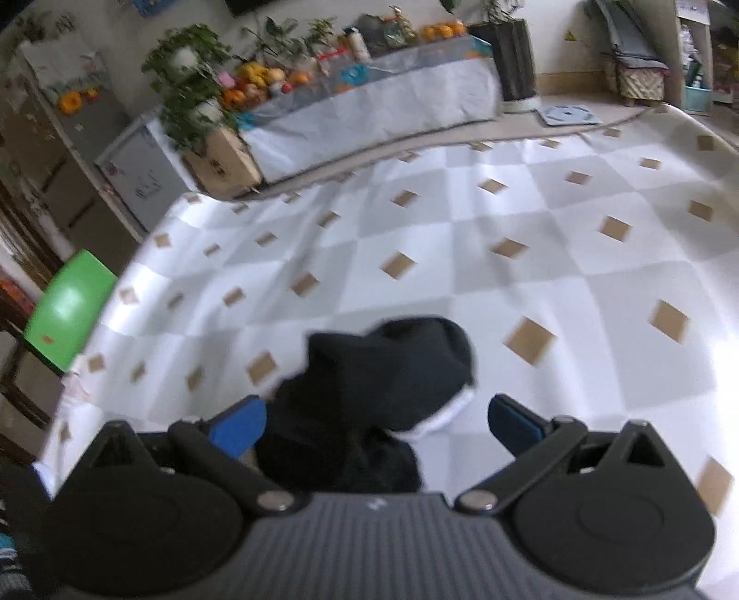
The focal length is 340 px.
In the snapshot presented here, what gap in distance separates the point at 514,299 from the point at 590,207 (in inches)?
10.01

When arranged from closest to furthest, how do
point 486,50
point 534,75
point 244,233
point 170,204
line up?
1. point 244,233
2. point 486,50
3. point 534,75
4. point 170,204

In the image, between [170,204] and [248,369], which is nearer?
[248,369]

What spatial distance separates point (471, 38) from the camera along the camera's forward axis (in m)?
1.041

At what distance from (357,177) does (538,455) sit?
818 mm

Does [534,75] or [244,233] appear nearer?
[244,233]

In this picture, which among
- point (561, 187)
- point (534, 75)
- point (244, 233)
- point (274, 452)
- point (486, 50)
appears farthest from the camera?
point (534, 75)

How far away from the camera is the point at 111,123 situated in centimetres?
143.2

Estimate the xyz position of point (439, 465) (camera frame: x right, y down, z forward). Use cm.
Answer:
(5.7, 13.4, 29.2)

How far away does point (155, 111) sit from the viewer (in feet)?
4.091

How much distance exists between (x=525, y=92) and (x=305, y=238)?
1331 mm

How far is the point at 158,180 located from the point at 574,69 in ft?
7.692

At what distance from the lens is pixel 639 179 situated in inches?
17.60

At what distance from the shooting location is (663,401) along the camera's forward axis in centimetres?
23.5

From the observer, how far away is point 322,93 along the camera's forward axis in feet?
4.280

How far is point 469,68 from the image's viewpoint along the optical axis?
1.149m

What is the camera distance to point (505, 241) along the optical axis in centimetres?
48.6

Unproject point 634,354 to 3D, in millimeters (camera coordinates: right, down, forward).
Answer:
(263, 37, 277)

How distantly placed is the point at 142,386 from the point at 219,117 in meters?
1.431

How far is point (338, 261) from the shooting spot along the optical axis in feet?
1.948

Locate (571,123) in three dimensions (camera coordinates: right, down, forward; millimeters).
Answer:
(817, -819, 1102)

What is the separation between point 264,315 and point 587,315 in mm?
478

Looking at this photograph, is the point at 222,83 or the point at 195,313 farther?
the point at 222,83
